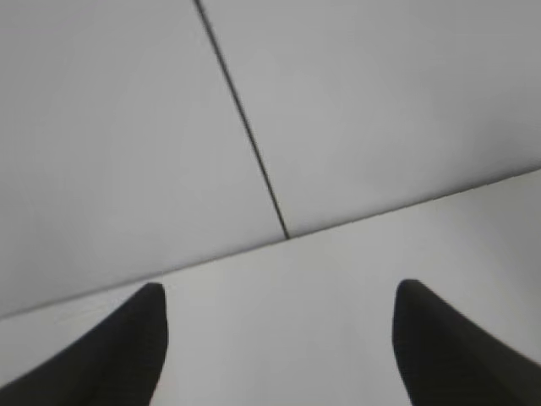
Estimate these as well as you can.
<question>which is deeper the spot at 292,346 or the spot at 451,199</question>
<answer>The spot at 451,199 is deeper.</answer>
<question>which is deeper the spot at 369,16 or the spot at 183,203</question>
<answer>The spot at 183,203 is deeper.</answer>
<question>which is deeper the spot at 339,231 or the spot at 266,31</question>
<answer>The spot at 339,231 is deeper.</answer>
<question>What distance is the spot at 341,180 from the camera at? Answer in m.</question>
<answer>It's roughly 0.38 m from the lens.</answer>
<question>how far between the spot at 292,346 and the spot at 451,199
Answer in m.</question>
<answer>Close to 0.21 m.</answer>
